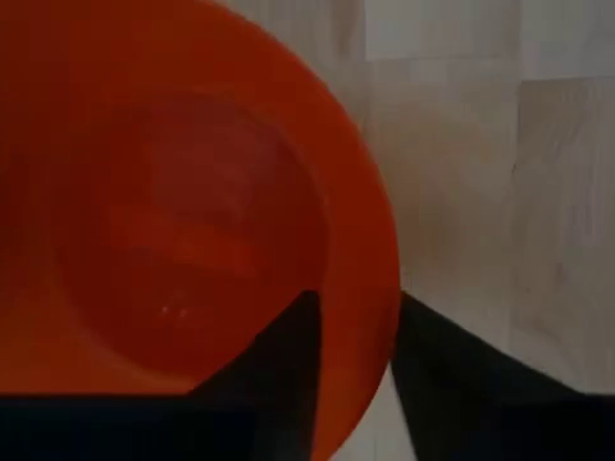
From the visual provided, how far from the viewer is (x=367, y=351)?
3.55 inches

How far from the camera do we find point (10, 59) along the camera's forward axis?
100 millimetres

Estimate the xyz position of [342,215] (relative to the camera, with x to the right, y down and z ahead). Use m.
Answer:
(0.008, -0.003, 0.096)

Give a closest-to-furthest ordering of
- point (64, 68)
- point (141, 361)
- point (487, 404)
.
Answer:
point (487, 404), point (64, 68), point (141, 361)

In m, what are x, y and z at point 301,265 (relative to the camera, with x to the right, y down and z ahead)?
(-0.002, 0.010, 0.114)

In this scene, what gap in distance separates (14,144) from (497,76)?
129mm

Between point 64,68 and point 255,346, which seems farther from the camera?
point 64,68

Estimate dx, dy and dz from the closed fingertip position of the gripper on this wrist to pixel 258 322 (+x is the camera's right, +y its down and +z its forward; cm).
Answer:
(-2.8, 0.7, 1.2)

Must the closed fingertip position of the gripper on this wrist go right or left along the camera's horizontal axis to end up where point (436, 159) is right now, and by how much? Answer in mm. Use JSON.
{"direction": "right", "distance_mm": 21}

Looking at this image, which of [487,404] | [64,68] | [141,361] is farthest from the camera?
[141,361]

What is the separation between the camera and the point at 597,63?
10.4cm

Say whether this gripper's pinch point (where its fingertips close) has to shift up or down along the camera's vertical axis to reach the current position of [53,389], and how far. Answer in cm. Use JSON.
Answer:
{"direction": "down", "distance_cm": 2.5}

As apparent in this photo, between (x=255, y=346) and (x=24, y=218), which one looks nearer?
(x=255, y=346)

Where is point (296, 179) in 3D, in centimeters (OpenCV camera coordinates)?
(-0.3, -1.3, 11.0)

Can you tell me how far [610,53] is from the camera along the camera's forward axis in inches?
4.06

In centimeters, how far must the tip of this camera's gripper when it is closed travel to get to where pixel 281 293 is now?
2.3

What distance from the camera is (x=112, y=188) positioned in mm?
120

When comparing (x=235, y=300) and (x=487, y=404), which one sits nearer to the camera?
(x=487, y=404)

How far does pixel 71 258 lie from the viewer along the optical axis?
0.409 ft

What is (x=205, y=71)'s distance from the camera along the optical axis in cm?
9.9

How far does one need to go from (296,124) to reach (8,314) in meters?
0.097

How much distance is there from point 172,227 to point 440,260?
7.7cm

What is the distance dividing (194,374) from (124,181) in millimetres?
61

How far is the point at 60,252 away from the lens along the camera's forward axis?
125 mm

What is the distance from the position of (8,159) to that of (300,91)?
83 millimetres

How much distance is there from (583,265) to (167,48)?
0.401ft

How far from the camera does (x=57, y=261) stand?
0.410ft
